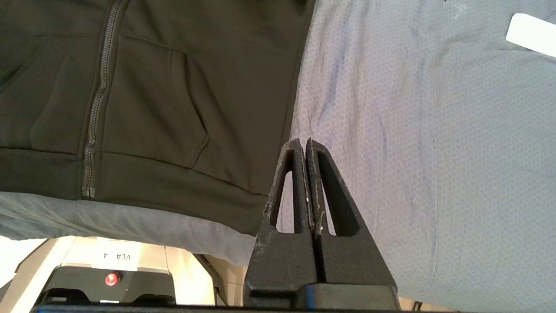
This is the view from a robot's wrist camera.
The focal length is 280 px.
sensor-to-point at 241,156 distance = 13 inches.
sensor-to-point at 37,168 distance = 13 inches.
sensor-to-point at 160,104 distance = 13 inches.
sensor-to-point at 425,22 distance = 16 inches.
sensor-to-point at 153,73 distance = 14 inches.
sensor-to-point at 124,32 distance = 14 inches.
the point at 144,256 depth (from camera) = 28 inches.
